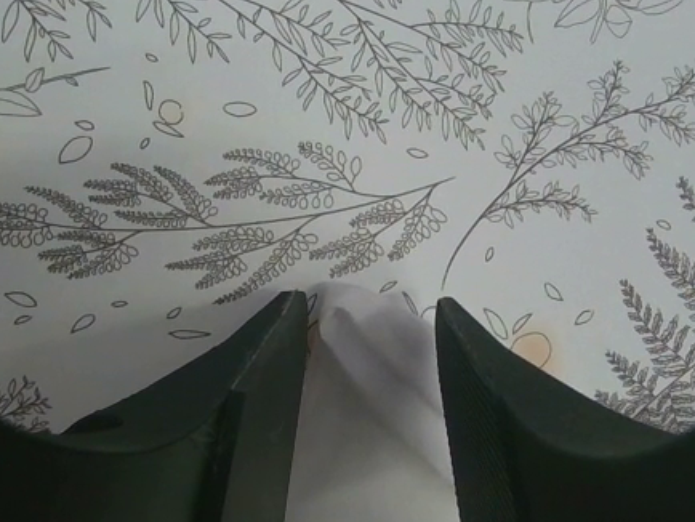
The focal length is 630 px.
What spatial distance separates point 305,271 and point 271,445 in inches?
2.29

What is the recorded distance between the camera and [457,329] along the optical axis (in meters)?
0.117

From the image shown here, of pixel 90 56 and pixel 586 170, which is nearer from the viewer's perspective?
pixel 90 56

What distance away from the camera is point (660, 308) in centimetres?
18.2

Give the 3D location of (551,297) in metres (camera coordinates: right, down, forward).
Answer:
(0.057, 0.010, 0.174)

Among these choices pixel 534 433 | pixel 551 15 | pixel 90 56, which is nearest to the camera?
pixel 534 433

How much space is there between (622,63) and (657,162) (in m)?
0.031

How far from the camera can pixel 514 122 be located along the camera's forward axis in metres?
0.172

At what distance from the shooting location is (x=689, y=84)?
18.6 cm

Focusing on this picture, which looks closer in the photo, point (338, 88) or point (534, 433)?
point (534, 433)

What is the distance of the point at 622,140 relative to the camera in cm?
18.0

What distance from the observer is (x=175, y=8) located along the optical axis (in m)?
0.153

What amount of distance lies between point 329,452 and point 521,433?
97 mm

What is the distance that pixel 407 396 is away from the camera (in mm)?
162

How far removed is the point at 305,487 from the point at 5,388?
7.3 centimetres

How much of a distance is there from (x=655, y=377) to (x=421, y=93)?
107 millimetres

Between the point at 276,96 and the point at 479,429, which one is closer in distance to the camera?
the point at 479,429

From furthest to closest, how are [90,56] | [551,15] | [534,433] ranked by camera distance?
[551,15] > [90,56] > [534,433]

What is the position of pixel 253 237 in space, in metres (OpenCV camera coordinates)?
(-0.023, -0.006, 0.156)

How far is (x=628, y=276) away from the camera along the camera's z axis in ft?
0.590

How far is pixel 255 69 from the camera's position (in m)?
0.157

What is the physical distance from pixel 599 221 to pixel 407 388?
0.242 ft

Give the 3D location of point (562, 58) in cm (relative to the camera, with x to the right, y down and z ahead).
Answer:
(6.2, -5.8, 17.6)
